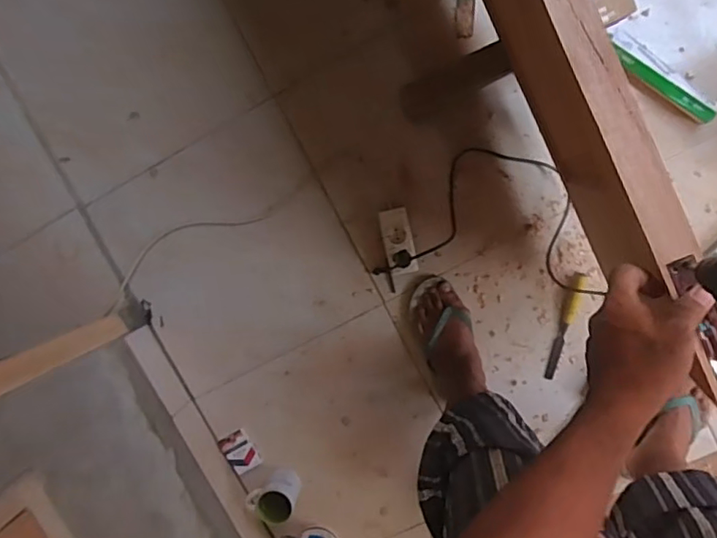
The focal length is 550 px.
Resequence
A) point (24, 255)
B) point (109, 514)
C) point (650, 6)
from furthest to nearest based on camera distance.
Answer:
1. point (24, 255)
2. point (650, 6)
3. point (109, 514)

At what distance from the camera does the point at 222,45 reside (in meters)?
1.130

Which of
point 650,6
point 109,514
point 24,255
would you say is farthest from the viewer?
point 24,255

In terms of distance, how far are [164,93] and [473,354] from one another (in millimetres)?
845

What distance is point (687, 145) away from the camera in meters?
1.082

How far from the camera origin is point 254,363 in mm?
1221

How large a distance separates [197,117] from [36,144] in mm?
370

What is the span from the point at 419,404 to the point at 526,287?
1.149 feet

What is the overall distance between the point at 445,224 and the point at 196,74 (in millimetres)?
605

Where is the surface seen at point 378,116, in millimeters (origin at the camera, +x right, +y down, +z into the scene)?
(41, -318, 1141)

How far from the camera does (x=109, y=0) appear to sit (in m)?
1.228

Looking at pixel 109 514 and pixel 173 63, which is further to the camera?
pixel 173 63

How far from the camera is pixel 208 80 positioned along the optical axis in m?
1.142

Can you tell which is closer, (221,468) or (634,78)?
(634,78)

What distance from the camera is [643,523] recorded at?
2.409 feet

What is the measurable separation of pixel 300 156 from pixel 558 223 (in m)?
0.554

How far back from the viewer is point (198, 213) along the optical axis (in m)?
1.181

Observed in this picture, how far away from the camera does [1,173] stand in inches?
46.78

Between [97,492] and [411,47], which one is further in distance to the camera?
[411,47]

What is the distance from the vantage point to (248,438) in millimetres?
1249

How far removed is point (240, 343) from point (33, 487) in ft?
1.592

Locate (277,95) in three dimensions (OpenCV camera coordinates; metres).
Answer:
(-0.167, -0.359, 1.132)

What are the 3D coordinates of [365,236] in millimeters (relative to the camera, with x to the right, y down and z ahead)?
(14, -69, 1165)
